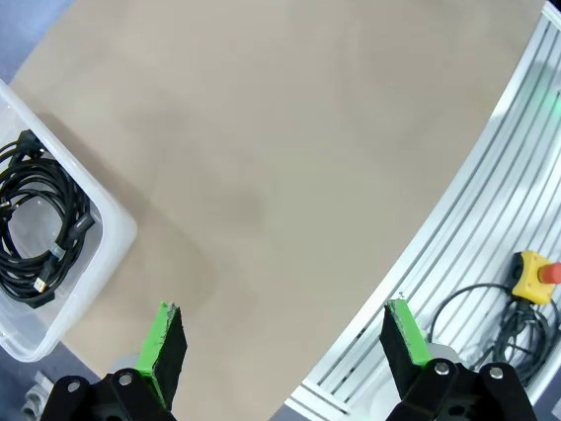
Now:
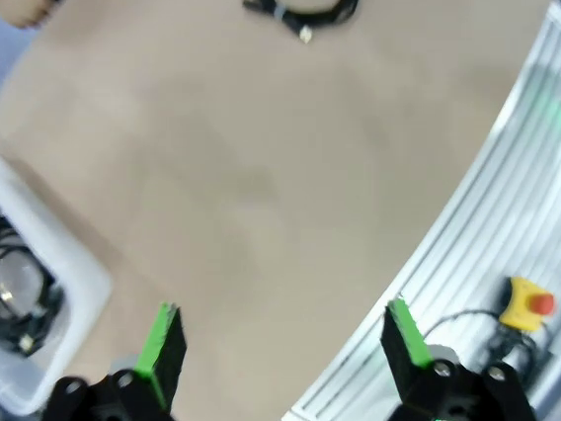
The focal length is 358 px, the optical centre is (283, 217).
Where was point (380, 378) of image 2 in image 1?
hidden
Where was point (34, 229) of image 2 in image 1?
[68, 156]
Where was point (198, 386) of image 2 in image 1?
[218, 343]
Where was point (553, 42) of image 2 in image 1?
[550, 39]
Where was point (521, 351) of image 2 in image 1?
[533, 327]
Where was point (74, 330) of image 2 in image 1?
[100, 257]
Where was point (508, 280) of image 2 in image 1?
[518, 255]
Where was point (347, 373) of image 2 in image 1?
[363, 347]
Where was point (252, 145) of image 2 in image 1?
[283, 100]
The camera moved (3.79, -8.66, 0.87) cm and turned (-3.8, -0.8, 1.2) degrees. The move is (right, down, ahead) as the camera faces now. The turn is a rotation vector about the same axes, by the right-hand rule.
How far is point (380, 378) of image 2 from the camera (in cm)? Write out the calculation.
Same point in image 1: hidden, so can't triangulate
Estimated depth ≈ 55.5 cm
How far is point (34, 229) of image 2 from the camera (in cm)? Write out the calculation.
Same point in image 1: (68, 156)
Lens distortion: too large to triangulate
Estimated depth ≈ 29.2 cm
